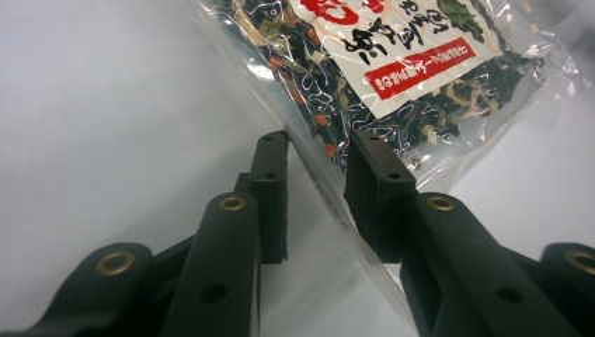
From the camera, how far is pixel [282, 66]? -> About 12.0 cm
